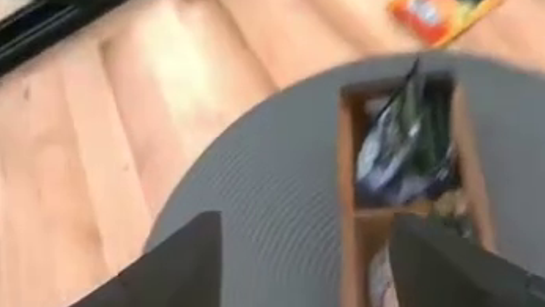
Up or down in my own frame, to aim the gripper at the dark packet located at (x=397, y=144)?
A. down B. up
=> A
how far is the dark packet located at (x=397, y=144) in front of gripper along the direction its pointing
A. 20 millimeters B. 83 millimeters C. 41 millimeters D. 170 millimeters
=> D
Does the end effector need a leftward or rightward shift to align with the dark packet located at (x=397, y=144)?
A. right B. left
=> A
